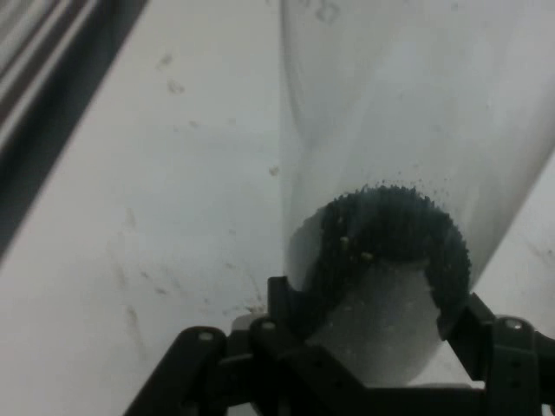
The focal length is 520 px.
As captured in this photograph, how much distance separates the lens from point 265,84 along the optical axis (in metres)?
0.40

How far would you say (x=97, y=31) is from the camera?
0.65 metres

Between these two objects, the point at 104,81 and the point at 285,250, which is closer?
the point at 285,250

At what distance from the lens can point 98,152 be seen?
36.5 centimetres

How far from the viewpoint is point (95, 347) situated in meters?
0.27

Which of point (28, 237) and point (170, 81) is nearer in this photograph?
point (28, 237)

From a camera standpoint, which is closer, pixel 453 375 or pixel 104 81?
pixel 453 375

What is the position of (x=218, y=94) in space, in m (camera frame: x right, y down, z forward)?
(-0.045, -0.084, 0.393)

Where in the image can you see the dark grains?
(395,235)

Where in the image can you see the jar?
(408, 173)

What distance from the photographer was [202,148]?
35.8cm

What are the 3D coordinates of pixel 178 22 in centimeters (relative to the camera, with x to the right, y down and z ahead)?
(-8.7, -16.3, 46.3)

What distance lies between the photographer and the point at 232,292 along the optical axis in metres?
0.28

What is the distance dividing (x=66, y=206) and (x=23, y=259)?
4.2 centimetres

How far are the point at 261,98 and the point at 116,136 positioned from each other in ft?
0.35

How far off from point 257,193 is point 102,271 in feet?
0.33

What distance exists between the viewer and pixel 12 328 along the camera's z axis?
28.2cm

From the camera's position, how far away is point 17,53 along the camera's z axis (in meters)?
0.53

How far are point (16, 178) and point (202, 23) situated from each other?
21.7 centimetres
